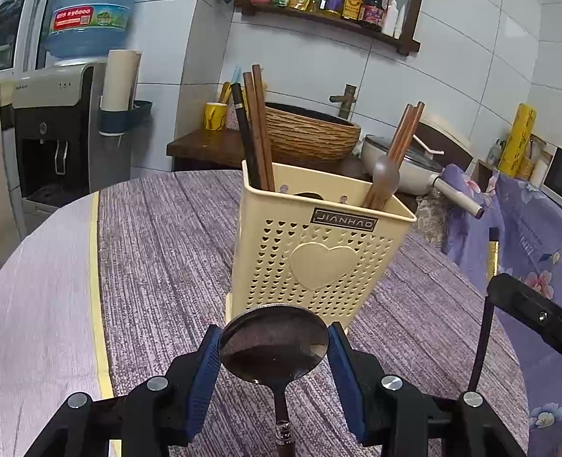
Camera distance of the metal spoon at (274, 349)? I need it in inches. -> Seen from the camera, the metal spoon at (274, 349) lies at a depth of 4.0 inches.
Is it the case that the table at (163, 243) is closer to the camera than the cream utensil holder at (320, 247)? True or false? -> false
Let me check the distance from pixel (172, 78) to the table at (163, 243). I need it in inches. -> The Euclidean distance from pixel (172, 78) to the table at (163, 243) measures 25.3 inches.
